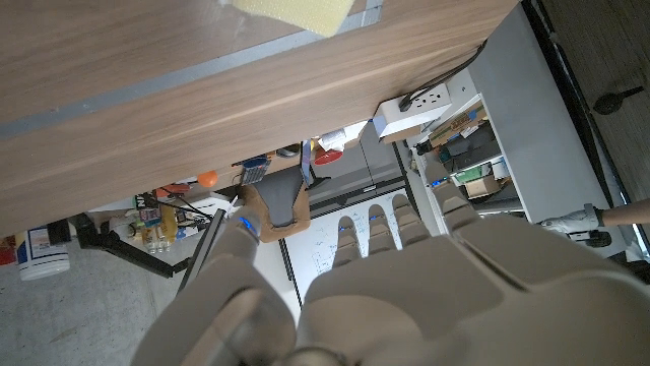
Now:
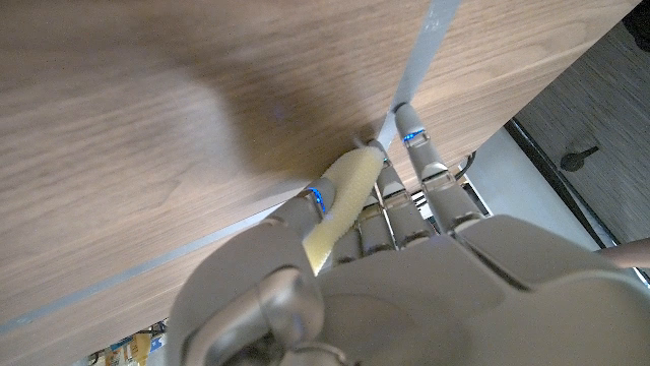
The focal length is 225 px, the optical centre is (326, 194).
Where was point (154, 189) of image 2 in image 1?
out of view
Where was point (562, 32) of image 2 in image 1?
out of view
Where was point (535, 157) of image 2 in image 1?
[569, 96]
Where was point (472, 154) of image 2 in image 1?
[483, 43]
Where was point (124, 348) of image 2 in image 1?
[156, 227]
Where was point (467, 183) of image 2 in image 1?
[487, 119]
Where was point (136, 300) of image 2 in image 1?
[166, 130]
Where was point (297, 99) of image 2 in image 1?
out of view
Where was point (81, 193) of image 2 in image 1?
out of view
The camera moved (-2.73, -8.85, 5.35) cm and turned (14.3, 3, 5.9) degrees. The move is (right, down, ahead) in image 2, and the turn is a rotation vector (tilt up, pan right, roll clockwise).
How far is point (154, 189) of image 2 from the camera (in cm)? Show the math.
Same point in image 1: out of view, so can't triangulate
Depth ≈ 11.8 cm
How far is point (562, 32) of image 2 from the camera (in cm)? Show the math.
Same point in image 1: out of view, so can't triangulate
Depth ≈ 16.3 cm
